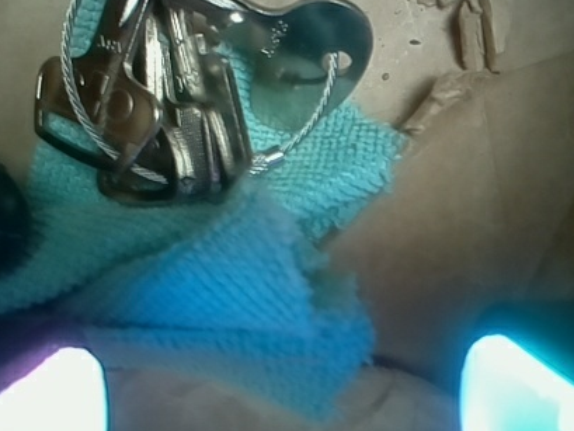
distance from camera to pixel (145, 28)? A rough figure will do. Answer in a sentence.
By my estimate, pixel (145, 28) is 8 cm from the camera.
What distance is pixel (496, 107) from the camera at? A rough figure will do. Answer in a sentence.
Pixel (496, 107) appears at a camera distance of 11 cm.
Now find how far the blue cloth at (236, 280) is from pixel (145, 28). A rough figure will do. Answer in a sentence.
Pixel (145, 28) and the blue cloth at (236, 280) sit about 5 cm from each other.
Determine whether pixel (546, 163) is positioned farther from the camera than the blue cloth at (236, 280). Answer yes or no.
yes
